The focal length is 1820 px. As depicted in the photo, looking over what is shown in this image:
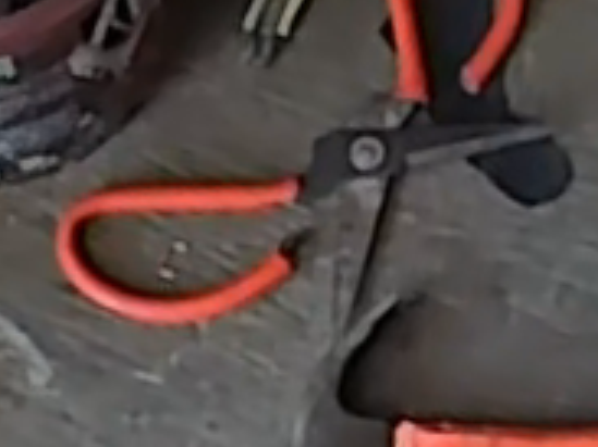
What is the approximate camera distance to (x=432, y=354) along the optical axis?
2.011ft

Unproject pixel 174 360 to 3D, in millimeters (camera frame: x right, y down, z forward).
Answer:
(-42, 46, 612)

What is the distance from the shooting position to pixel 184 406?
608 millimetres

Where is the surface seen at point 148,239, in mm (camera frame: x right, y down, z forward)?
(-52, 6, 622)

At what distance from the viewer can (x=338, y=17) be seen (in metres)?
0.651

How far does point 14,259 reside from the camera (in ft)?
2.039

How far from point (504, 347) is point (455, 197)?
55mm

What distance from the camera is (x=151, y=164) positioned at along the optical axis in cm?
63.4

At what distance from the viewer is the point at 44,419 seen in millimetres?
605

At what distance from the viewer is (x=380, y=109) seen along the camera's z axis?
635 mm

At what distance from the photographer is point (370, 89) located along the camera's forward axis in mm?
639

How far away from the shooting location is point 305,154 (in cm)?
63.5

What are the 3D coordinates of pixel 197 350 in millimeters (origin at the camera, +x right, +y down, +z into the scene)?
(-34, 43, 614)

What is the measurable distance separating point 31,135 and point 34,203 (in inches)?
1.72

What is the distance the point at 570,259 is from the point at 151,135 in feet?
0.492
